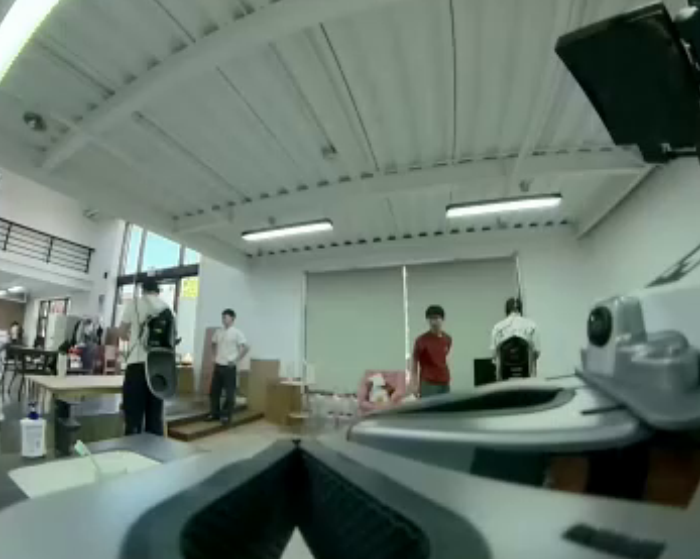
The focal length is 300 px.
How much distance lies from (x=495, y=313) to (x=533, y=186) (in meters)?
1.742

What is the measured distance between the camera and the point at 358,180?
2.813 metres

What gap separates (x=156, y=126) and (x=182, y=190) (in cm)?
96.5

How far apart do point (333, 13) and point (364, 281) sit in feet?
11.481

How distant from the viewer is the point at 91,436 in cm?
193.7

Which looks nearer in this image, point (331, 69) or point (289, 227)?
point (331, 69)

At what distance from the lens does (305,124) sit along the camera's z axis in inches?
81.82

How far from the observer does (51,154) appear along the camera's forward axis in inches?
64.38

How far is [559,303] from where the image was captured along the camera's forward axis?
370.7cm

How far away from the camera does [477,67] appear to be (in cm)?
164.3

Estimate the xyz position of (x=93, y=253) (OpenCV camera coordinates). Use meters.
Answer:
(-3.846, -0.451, 3.585)

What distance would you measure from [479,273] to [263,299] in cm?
315.1

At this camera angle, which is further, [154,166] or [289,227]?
[289,227]

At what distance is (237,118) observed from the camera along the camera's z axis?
6.300ft

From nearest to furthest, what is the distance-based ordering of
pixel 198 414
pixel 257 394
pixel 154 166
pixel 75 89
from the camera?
pixel 75 89
pixel 154 166
pixel 198 414
pixel 257 394

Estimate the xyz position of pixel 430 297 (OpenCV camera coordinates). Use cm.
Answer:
(111.9, 24.5, 420.7)

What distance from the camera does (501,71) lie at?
1654 millimetres

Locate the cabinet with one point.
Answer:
(1, 489)
